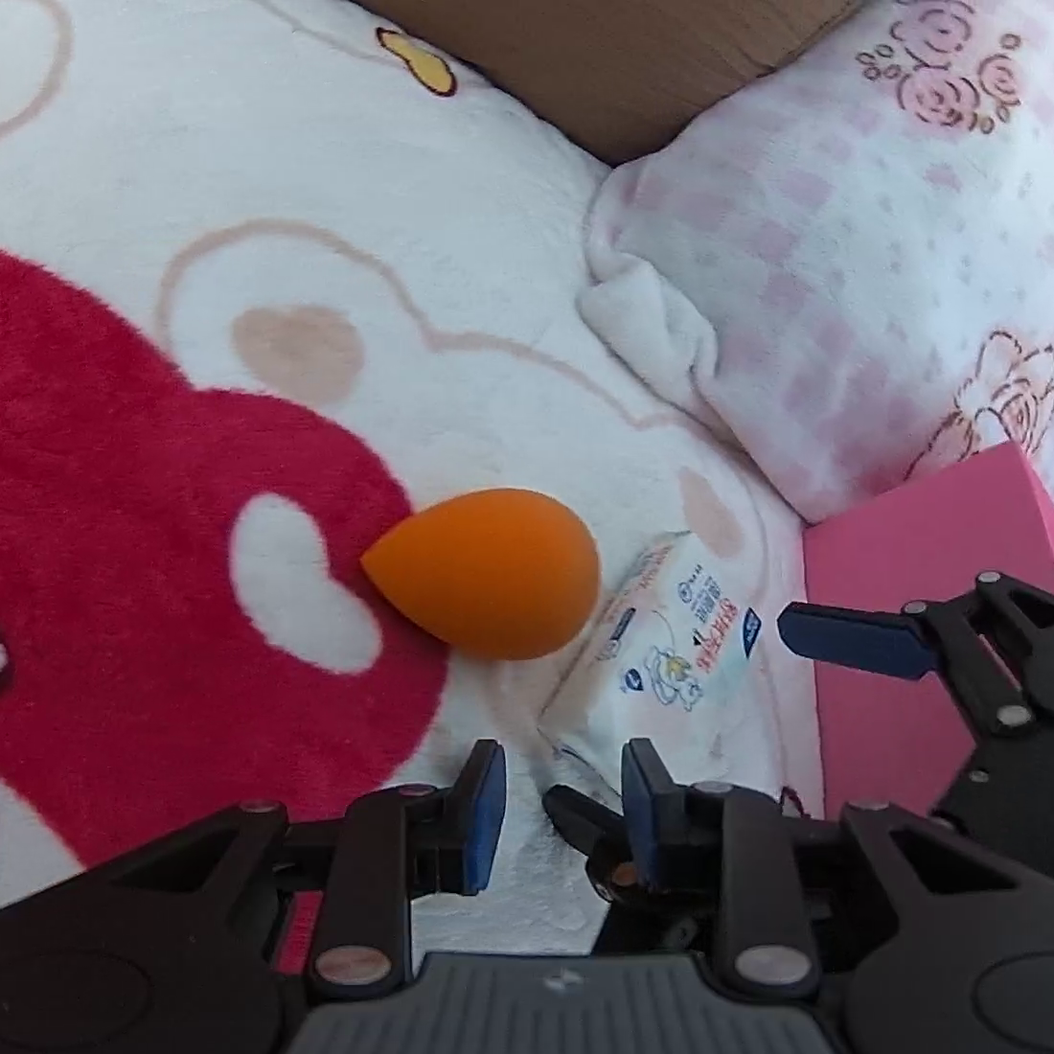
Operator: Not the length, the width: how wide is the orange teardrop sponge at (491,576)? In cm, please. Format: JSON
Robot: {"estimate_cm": 4.4}
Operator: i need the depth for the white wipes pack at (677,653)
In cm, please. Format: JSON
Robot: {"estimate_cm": 19.9}
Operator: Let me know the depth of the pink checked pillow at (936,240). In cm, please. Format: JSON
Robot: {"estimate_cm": 24.2}
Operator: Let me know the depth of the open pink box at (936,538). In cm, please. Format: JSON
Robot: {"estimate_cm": 25.6}
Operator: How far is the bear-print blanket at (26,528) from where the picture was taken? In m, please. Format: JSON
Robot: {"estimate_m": 0.105}
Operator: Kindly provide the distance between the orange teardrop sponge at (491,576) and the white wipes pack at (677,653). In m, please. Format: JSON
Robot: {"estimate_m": 0.070}
